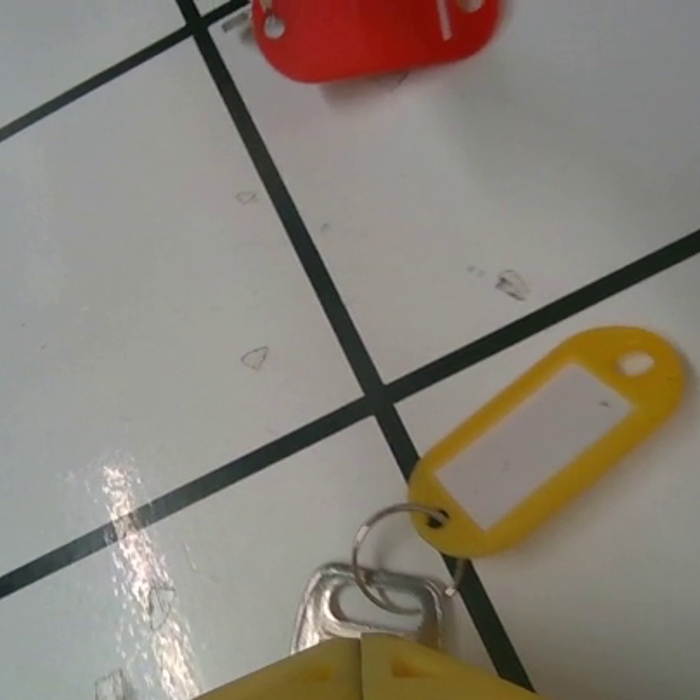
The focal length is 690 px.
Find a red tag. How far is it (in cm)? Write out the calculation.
Position in the image: (375, 32)
Edges: (257, 42), (487, 42)
Size in the image = 487 - 257 = 230 px
Real size ≈ 4.6 cm
Depth = focal length × real size / size in the image = 690 × 4.6 / 230 = 13.8 cm
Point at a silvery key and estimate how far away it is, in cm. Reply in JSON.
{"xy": [328, 607], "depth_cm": 11.3}
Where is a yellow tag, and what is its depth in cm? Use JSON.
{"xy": [548, 442], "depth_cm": 11.2}
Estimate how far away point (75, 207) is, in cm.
14.7
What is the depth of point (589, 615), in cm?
10.4
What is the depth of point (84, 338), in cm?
13.7
